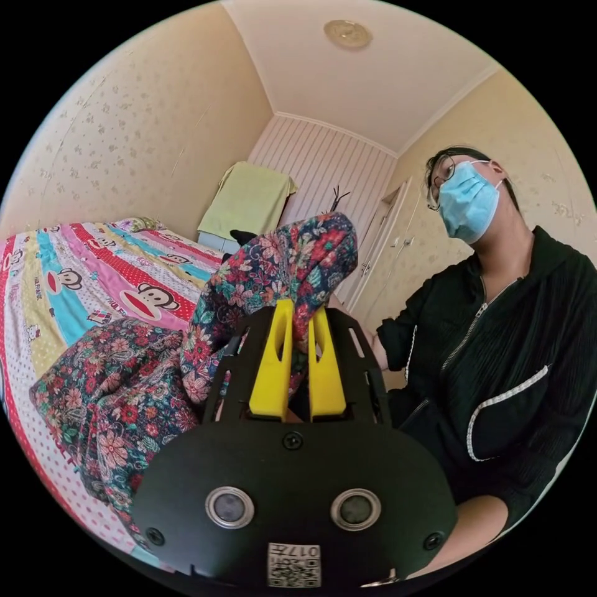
The distance between the camera and the point at 145,266 comes out to 0.70 m.
Along the camera's viewing axis, the point at 353,169 is 2.45 m out.
Judging by eye, the point at 375,189 is 2.55 m from the camera.
The distance from the camera to the point at 375,171 is 2.44 m.
The point at 234,187 sits 2.24 m from the camera.
The depth of the point at 364,198 minus the depth of the point at 250,377 comes out to 2.53 m.
Between the point at 375,171 and the point at 353,169, the distance is 0.43 m.
Straight-line distance, the point at 364,198 to the point at 375,189: 0.30 m.
